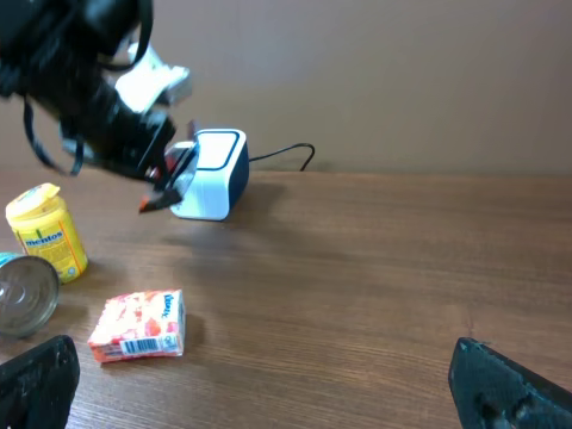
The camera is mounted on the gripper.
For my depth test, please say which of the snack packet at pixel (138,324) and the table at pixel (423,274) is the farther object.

The table.

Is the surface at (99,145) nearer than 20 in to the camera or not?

Yes.

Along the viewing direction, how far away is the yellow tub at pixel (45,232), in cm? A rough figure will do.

37 cm.

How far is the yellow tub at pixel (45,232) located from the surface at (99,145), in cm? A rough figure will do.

11 cm.

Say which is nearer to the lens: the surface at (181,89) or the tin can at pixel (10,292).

The tin can at pixel (10,292).

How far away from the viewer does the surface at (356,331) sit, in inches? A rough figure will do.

13 in.

